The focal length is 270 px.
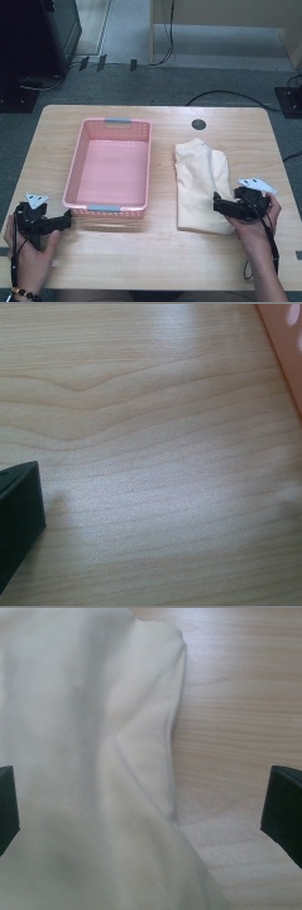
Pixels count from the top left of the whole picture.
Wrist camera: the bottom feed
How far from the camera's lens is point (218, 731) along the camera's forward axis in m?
0.186

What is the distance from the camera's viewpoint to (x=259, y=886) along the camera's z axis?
140 mm

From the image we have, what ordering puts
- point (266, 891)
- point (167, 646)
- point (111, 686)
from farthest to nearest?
point (167, 646), point (111, 686), point (266, 891)

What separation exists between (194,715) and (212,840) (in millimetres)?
84

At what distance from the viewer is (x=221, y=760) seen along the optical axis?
0.574 ft

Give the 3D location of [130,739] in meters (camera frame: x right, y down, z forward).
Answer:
(-0.012, -0.011, 0.160)

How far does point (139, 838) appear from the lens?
0.126 m

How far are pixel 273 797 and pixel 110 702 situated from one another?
0.112 m

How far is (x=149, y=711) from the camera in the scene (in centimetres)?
17.2

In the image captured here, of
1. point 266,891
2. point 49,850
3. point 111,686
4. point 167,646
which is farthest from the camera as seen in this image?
point 167,646

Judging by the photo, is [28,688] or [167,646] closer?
[28,688]

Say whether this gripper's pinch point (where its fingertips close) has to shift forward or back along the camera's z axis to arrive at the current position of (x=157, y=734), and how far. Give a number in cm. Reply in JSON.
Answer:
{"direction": "forward", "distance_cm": 5.3}

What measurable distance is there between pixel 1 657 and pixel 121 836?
149mm

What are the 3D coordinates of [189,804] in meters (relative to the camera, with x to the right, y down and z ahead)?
(0.021, 0.026, 0.159)

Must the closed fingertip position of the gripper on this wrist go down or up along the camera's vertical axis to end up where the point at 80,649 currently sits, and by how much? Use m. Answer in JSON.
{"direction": "up", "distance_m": 0.071}

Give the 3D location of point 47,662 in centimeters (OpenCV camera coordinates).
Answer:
(-5.8, -5.4, 14.7)

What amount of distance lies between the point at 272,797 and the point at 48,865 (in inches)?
3.69

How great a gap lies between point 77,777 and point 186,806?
65mm

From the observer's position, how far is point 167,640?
0.205m

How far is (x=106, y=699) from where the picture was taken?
0.553ft

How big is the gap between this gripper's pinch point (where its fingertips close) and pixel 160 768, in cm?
4.3

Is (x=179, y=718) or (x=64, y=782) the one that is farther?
(x=179, y=718)

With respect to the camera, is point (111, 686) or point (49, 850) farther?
point (111, 686)

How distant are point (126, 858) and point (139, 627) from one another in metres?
0.172

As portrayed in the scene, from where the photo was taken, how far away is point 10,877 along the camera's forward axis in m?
0.099

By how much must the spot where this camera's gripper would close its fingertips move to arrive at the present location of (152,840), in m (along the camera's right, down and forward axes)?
(0.006, 0.030, 0.013)

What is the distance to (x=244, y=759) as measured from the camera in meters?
0.177
